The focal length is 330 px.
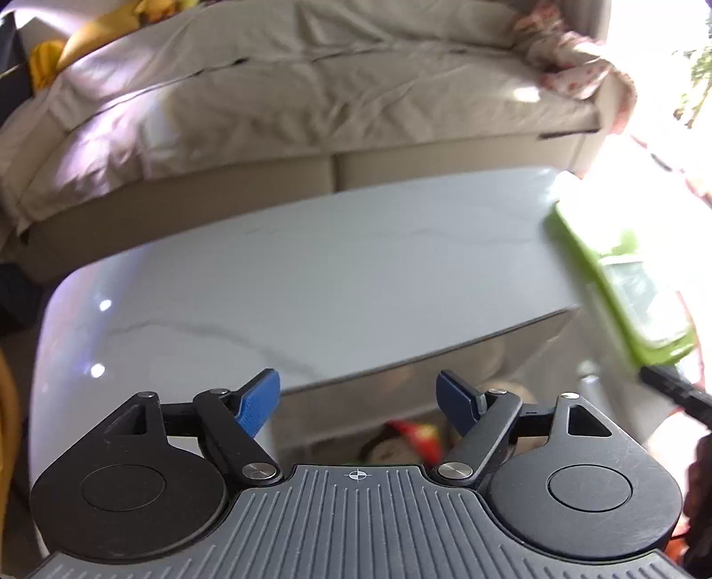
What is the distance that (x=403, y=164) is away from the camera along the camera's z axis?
3.339 ft

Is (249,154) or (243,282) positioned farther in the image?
(249,154)

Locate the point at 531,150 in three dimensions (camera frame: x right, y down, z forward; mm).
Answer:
(688, -571, 1081)

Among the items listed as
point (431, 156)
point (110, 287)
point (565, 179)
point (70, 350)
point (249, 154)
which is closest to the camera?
point (70, 350)

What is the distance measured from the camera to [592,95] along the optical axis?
0.93 meters

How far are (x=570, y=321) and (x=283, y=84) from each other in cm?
100.5

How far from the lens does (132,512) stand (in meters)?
0.04

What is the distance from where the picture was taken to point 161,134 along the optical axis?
75.2 cm

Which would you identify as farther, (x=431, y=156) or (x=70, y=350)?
(x=431, y=156)

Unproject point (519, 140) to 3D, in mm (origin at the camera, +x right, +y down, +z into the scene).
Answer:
(609, -584, 1035)

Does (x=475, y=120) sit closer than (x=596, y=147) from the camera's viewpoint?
Yes

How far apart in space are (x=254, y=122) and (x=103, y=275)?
1.863 feet

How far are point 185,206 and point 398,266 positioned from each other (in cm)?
72.7

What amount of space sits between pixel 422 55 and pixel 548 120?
22.92 inches

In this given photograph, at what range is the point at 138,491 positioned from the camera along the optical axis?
0.156 feet

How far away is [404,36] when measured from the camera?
3.758ft

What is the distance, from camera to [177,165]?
2.571 feet

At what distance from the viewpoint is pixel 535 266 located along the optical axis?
52.8 cm

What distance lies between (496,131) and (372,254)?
829 millimetres

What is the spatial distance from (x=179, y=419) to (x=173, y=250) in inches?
21.07

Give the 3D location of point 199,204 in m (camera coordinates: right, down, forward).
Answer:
(-0.472, -0.279, 0.903)

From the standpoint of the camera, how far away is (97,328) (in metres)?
0.43

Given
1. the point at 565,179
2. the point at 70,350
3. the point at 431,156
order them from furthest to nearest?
the point at 431,156
the point at 565,179
the point at 70,350
